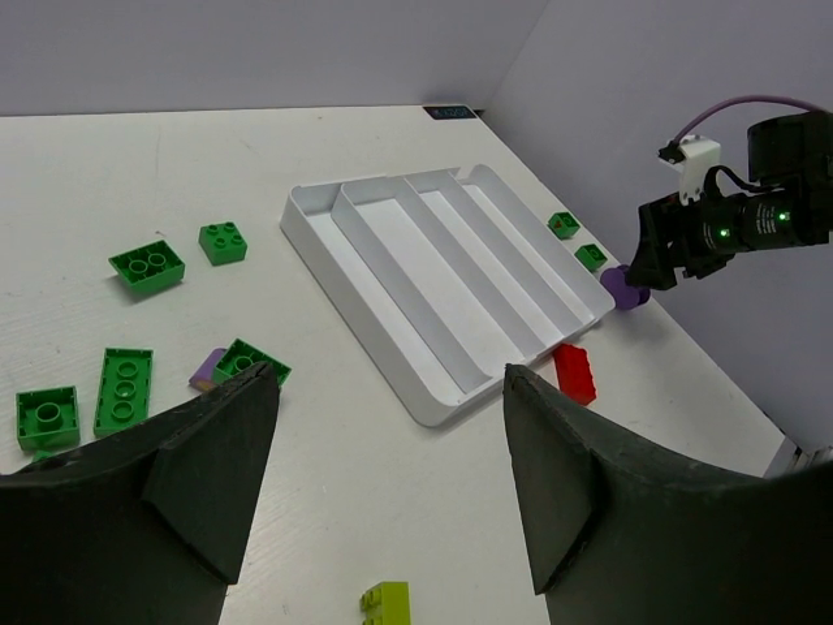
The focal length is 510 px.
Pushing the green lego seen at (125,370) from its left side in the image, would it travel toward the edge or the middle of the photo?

the middle

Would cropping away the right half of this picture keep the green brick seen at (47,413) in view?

yes

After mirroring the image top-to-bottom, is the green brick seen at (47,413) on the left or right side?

left

